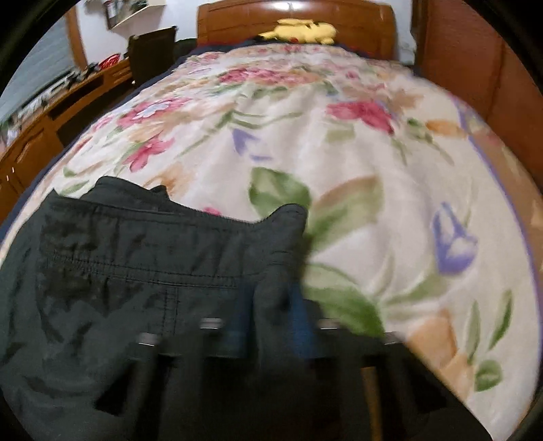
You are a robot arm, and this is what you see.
Of the spot at pixel (106, 157) and the spot at pixel (189, 246), the more remote from the camera is the spot at pixel (106, 157).
Between the spot at pixel (315, 163) and the spot at pixel (288, 133), the greater distance from the camera belongs to the spot at pixel (288, 133).
From the viewpoint of this photo, the spot at pixel (451, 175) is 22.0 cm away.
The depth of the spot at pixel (242, 167) is 25.2 cm.
The distance between the lens and the spot at pixel (109, 312) is 14.1 cm.
Measured point to point, the spot at pixel (189, 246) and the spot at pixel (106, 157) are 36.8 cm apart.
